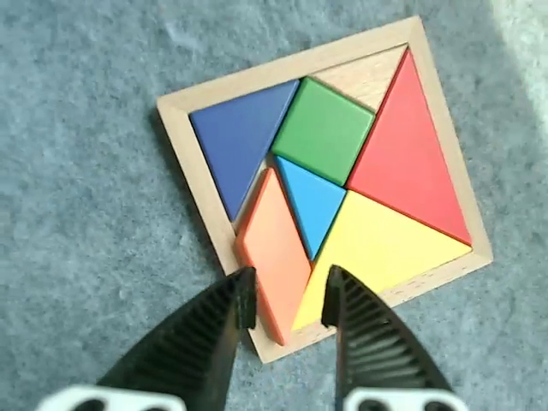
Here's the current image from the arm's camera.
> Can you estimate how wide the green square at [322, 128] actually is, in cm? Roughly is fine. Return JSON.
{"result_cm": 4}
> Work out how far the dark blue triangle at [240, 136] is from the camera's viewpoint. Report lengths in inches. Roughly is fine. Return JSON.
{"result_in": 6}
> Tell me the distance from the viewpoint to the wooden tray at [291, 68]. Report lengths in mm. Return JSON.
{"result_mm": 163}
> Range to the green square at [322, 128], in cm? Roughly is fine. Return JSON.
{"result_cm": 17}
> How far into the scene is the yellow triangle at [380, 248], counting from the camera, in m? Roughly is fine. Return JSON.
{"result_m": 0.17}
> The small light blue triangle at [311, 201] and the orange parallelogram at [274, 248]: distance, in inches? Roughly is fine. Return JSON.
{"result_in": 1}
